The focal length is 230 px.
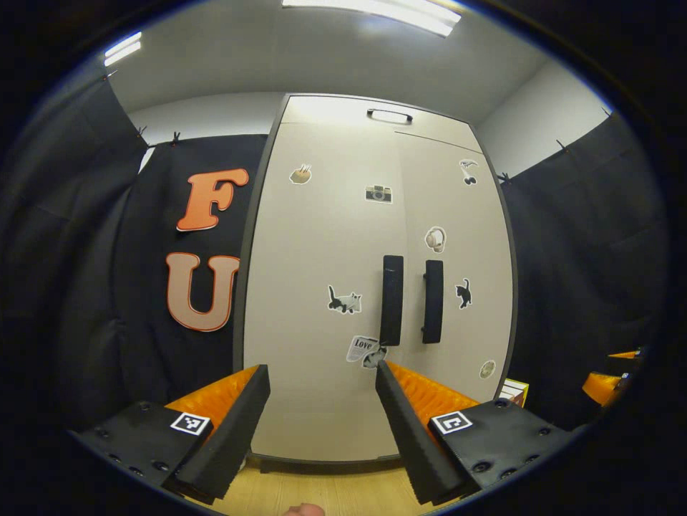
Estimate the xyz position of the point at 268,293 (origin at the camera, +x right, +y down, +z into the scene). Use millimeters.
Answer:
(-109, 58, 314)

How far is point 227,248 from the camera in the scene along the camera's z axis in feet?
2.465

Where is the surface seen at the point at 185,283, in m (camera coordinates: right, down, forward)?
(-0.575, 0.106, 0.692)

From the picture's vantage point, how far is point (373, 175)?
38.4 centimetres

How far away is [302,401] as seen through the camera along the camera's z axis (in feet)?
0.900

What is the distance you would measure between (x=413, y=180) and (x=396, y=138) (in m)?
0.129

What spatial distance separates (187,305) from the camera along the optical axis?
0.682 metres

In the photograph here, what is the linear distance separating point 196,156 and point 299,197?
861 mm

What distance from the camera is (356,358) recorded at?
302 mm

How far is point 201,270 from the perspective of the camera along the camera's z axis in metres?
0.715

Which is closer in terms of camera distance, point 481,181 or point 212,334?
point 481,181

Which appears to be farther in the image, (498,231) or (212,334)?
(212,334)

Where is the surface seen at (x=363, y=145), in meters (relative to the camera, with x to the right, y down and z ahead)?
(0.044, -0.255, 0.406)

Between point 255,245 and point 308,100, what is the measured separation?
0.449 m

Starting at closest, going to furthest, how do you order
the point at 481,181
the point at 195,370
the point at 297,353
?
1. the point at 297,353
2. the point at 481,181
3. the point at 195,370

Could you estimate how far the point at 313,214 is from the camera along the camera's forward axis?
35.3 centimetres

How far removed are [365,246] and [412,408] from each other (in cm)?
28.0

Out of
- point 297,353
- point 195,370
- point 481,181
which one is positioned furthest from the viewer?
point 195,370

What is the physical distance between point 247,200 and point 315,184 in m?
0.554

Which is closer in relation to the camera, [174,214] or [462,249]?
[462,249]

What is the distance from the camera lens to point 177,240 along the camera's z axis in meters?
0.713

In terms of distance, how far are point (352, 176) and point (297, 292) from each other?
0.241m

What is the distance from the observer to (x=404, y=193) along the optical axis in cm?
38.0
